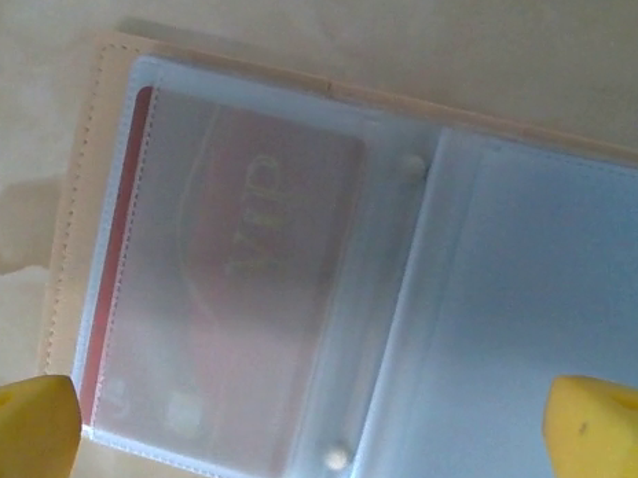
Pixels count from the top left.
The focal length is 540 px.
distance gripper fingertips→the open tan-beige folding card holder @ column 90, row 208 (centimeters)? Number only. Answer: 8.2
